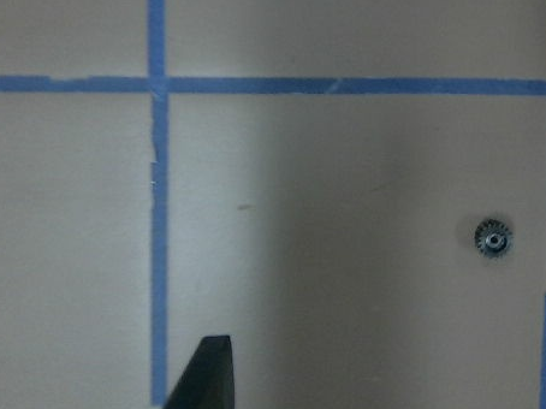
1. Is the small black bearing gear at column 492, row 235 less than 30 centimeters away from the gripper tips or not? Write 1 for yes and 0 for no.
1
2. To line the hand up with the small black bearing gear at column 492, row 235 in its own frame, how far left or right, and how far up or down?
right: 7.5 centimeters, down: 2.2 centimeters
